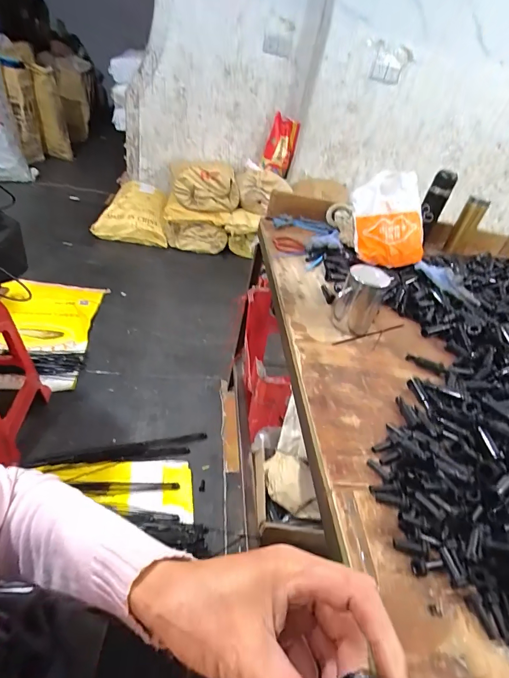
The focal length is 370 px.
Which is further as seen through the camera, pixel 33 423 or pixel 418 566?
pixel 33 423

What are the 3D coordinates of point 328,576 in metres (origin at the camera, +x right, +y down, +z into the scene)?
(0.039, 0.124, 0.194)

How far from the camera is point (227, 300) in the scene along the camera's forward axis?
6.317 ft

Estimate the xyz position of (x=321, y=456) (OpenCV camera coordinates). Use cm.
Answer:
(9.0, 15.6, 49.3)

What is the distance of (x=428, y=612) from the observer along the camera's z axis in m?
0.38

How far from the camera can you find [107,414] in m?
1.34

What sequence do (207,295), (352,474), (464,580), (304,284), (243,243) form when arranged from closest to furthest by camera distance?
(464,580) < (352,474) < (304,284) < (207,295) < (243,243)

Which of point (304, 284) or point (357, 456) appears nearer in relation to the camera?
point (357, 456)

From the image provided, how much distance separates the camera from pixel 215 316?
1.94 metres

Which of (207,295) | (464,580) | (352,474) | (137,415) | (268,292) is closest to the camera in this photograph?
(464,580)

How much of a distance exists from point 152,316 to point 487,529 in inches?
63.87

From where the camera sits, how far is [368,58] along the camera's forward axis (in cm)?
216.3

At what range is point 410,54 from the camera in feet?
6.57

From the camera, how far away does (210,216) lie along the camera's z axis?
7.270 ft

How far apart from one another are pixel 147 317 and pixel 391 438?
1.48 m

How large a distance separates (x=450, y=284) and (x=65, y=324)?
1.46 m

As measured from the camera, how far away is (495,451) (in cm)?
50.5

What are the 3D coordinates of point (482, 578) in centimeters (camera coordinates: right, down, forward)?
(24.1, 25.4, 39.2)

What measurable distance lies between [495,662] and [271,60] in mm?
2581

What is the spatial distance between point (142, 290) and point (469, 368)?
1.61 m

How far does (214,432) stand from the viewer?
1.34 metres

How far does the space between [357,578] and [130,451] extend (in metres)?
1.18
